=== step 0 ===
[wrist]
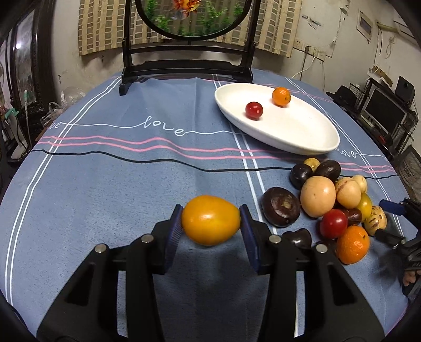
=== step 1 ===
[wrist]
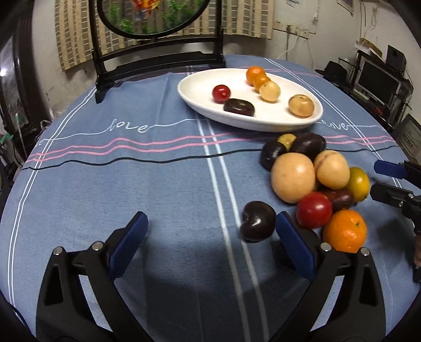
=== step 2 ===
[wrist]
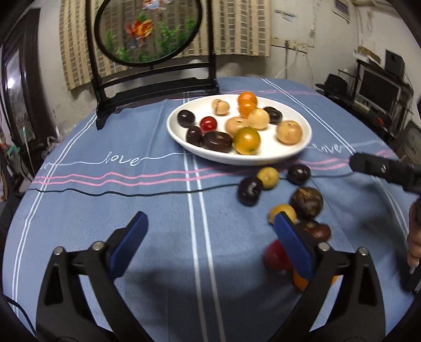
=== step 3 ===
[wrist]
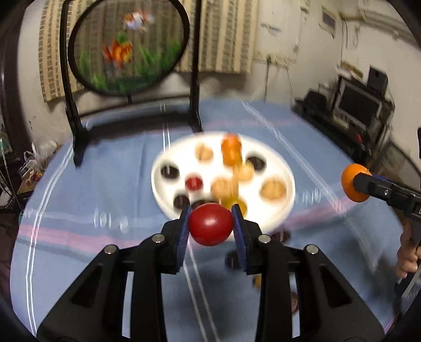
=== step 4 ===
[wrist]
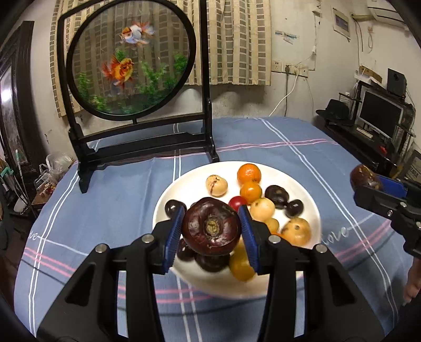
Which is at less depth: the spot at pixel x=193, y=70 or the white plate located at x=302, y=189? The white plate located at x=302, y=189
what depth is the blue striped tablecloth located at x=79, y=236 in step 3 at 7.0 inches
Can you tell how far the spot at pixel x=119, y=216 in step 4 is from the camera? 9.8 inches
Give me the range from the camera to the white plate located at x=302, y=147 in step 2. 7.5 inches
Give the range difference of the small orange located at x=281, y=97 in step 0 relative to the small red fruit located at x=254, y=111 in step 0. 2.4 inches
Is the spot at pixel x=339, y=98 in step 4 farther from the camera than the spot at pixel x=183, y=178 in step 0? Yep
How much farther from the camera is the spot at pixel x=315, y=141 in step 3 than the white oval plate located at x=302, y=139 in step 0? 7.2 inches
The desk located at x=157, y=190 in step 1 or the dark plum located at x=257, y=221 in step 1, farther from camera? The desk
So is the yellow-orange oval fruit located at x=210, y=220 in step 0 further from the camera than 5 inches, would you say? Nope
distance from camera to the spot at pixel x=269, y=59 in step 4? 28.5 inches
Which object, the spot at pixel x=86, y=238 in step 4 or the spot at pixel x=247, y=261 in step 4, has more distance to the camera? The spot at pixel x=86, y=238 in step 4
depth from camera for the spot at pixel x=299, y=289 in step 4 5.6 inches
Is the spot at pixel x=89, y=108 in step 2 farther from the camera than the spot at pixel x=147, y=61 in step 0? Yep
